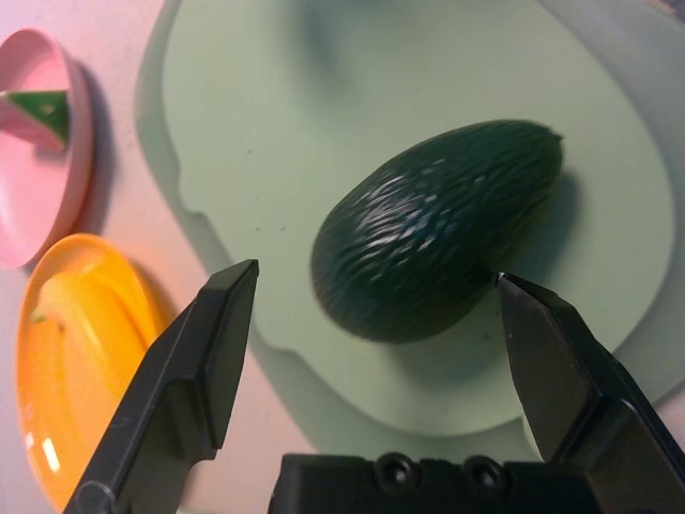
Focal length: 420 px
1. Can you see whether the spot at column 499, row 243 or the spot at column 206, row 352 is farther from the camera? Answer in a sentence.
The farther one is the spot at column 499, row 243.
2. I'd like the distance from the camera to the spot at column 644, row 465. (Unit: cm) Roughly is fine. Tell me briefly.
Around 7 centimeters.
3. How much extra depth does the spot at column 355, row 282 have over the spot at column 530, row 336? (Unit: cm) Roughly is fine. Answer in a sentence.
Depth difference is 4 centimeters.
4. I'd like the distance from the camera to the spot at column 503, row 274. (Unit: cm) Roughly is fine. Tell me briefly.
Looks like 12 centimeters.
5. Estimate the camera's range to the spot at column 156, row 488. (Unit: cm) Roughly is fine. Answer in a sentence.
Its depth is about 7 centimeters.
